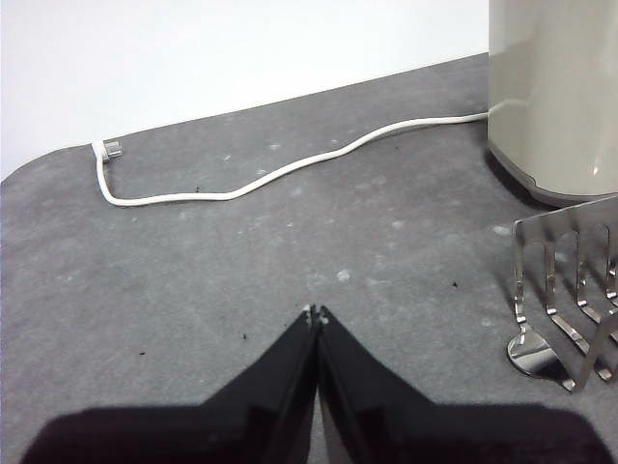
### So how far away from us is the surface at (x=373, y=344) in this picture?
266 mm

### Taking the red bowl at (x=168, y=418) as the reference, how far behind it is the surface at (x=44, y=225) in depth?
not in this picture

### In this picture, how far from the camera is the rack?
270 mm

